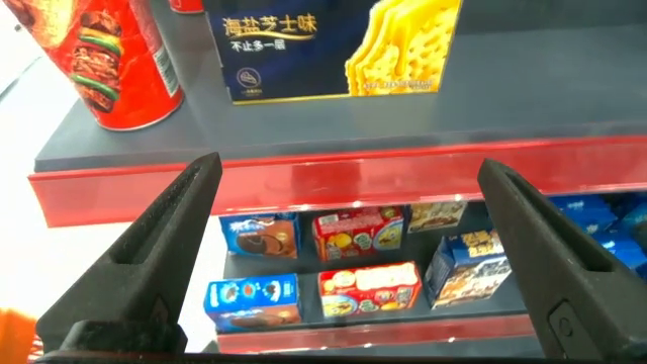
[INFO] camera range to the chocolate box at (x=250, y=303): 0.454 m
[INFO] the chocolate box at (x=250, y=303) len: 0.129 m
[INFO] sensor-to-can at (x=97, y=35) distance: 0.180 m
